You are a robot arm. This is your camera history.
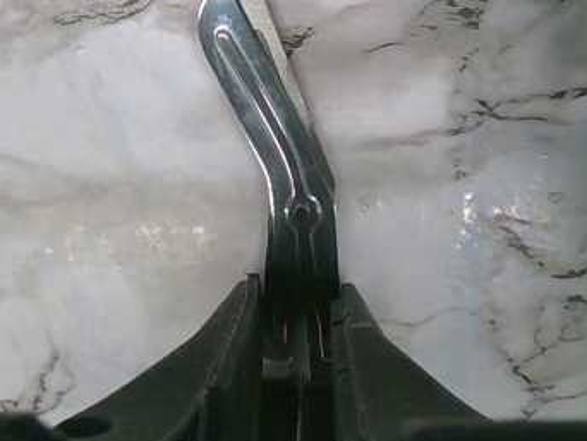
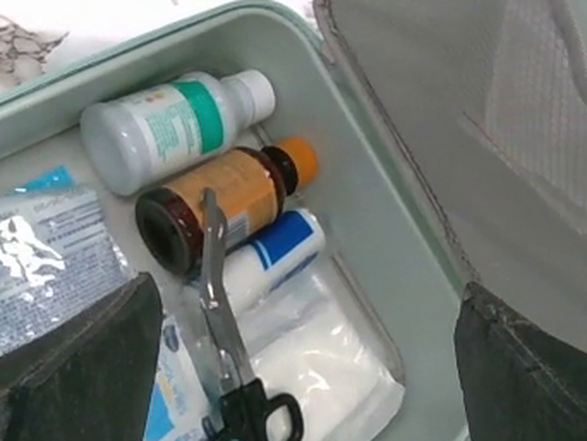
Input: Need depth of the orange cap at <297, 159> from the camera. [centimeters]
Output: 37.3 centimetres
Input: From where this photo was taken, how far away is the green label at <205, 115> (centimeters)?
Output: 33.7 centimetres
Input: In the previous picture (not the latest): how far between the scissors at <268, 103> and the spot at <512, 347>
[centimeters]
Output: 7.9 centimetres
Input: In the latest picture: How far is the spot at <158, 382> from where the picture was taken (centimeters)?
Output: 31.0 centimetres
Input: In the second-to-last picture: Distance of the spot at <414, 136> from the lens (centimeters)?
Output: 14.0 centimetres
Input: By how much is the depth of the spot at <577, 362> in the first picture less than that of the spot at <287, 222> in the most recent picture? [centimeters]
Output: 21.4 centimetres
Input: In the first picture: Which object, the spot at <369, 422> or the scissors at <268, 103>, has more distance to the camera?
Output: the scissors at <268, 103>
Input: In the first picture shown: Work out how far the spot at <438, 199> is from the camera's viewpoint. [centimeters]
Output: 14.4 centimetres
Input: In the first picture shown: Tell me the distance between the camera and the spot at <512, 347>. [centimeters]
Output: 15.4 centimetres
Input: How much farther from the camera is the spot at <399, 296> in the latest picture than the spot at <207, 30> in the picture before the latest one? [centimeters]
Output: 24.7 centimetres
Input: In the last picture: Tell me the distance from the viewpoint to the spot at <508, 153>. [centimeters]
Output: 28.6 centimetres
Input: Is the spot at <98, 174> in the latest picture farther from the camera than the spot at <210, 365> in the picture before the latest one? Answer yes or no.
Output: yes
